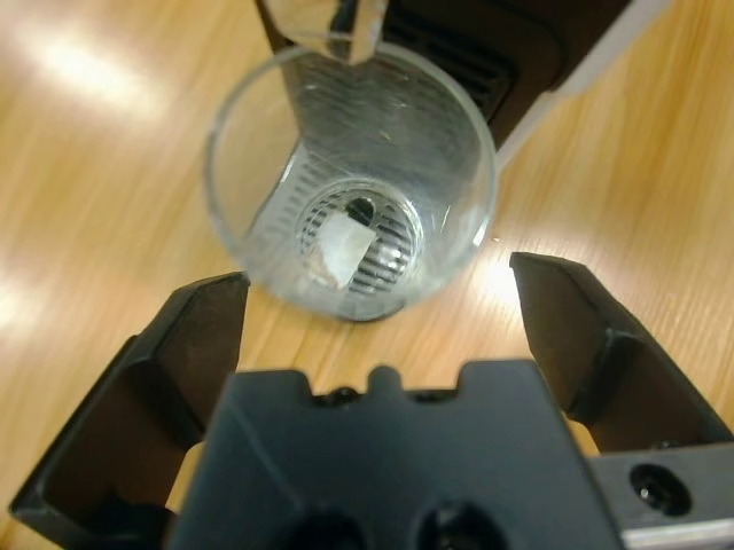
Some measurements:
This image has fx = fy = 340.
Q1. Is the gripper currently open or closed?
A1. The gripper is open.

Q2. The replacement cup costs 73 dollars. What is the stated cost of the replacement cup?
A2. The stated cost of the replacement cup is 73 dollars.

Q3. How far does the point at (204,235) lie from the point of view of this shot? Roughly is fine.
A3. Approx. 192 mm.

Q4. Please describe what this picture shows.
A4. The picture shows a robot gripper's dark jaws near a clear, round container with a small whitish piece visible at its bottom, beside a dark appliance-like object on a wood-grain surface.

Q5. distance camera the ribbed drip grille at (384,254)
Roughly is fine.
A5. Approx. 169 mm.

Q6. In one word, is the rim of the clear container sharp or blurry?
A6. Blurry

